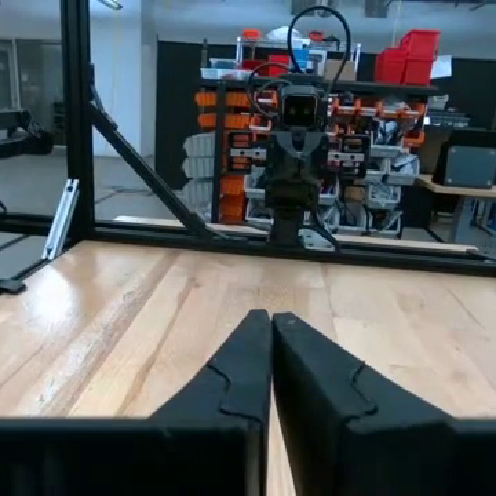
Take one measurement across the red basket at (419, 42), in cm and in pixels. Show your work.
Actual span ≈ 14.7 cm
Edges: (400, 44), (436, 44)
Span in pixels = 436 − 400 = 36 px
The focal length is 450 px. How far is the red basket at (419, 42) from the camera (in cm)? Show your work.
Depth = focal length × actual span ÷ span in pixels = 450 × 14.7 ÷ 36 = 183.8 cm
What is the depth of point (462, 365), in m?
0.458
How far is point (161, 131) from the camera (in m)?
3.603
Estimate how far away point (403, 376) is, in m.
0.436
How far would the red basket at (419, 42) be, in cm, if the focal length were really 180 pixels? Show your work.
Depth = focal length × actual span ÷ span in pixels = 180 × 14.7 ÷ 36 = 73.5 cm
